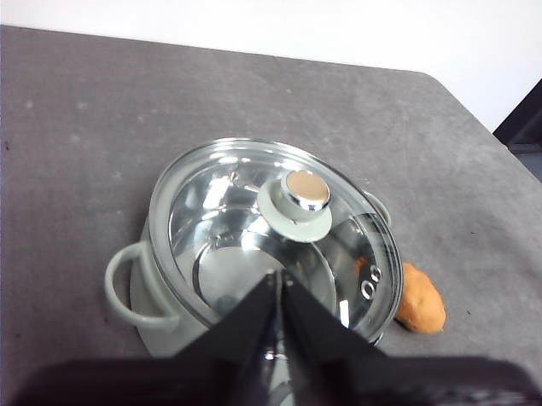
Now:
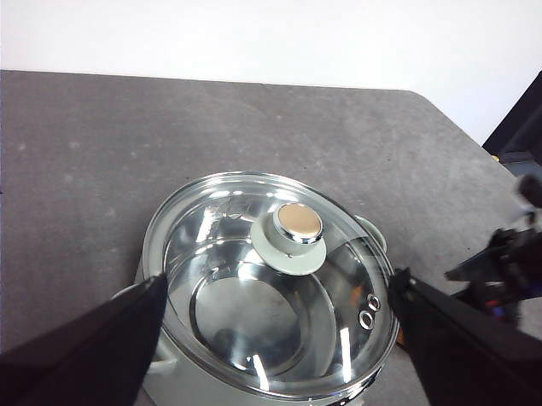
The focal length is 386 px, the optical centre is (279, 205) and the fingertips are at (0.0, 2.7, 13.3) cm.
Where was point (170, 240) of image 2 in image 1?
[176, 201]
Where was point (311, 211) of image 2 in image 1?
[319, 178]
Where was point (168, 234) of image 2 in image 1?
[175, 194]
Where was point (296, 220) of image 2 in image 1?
[303, 187]
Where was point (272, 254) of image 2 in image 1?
[278, 220]
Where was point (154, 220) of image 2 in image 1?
[160, 181]
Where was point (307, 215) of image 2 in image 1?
[315, 182]
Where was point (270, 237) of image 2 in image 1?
[276, 203]
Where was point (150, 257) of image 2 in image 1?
[156, 217]
